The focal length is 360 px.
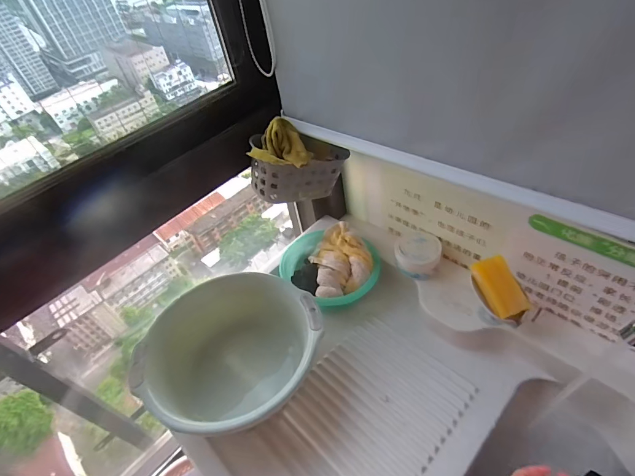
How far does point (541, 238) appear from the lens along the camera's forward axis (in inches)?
23.77

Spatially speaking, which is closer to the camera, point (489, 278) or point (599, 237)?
point (599, 237)

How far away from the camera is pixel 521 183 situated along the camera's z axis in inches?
18.15

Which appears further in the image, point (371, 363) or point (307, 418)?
point (371, 363)

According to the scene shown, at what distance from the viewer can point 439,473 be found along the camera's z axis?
0.57 meters

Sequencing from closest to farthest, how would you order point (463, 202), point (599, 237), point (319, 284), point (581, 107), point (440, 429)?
point (581, 107) → point (599, 237) → point (440, 429) → point (463, 202) → point (319, 284)

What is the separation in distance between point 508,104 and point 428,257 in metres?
0.37

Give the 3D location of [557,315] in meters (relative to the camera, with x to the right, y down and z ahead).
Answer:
(0.457, 0.148, 0.687)

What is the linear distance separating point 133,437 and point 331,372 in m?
0.75

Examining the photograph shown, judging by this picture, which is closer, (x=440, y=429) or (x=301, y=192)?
(x=440, y=429)

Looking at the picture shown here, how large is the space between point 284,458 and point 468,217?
1.772ft

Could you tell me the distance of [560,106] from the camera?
39.9cm

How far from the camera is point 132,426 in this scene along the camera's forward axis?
108.3 cm

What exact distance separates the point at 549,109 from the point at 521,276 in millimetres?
370

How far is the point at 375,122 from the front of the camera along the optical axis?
568mm

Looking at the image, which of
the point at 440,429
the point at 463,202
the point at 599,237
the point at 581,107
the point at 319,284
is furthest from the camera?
the point at 319,284

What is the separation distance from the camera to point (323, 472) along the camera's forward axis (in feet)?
1.90

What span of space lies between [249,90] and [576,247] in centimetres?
65.6

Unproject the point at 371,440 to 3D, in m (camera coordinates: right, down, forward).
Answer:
(0.091, 0.343, 0.608)

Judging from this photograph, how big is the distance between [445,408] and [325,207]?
1.717ft

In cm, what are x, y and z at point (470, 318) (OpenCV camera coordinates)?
(30.5, 16.1, 71.7)

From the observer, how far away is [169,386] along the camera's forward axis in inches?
26.52

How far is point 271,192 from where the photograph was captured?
696mm
